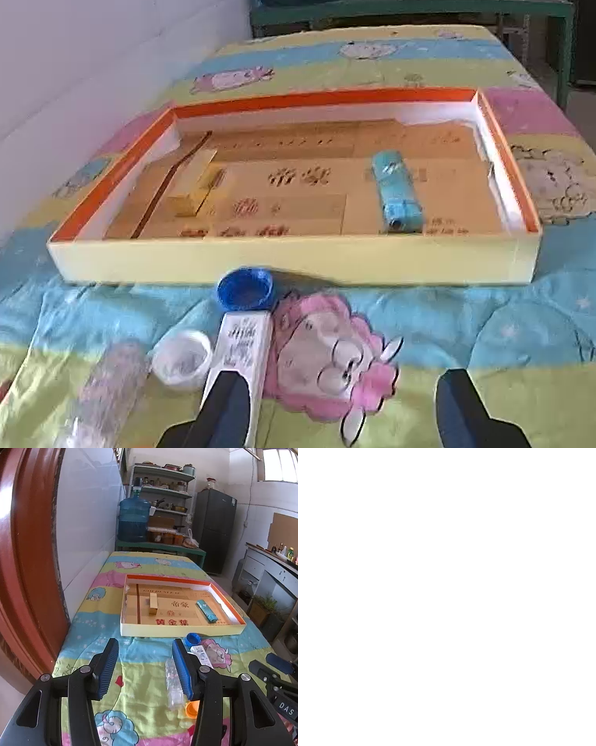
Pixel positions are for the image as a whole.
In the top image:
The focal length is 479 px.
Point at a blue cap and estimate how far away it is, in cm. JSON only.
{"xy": [245, 290], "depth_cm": 25.9}
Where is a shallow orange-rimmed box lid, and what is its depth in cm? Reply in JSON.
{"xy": [291, 262], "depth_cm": 25.4}
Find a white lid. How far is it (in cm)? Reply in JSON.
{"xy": [182, 356], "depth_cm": 22.3}
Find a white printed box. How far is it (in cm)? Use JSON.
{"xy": [243, 349], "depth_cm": 22.0}
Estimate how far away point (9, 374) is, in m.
0.223
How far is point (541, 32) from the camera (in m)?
2.114
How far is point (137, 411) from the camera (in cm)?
20.6
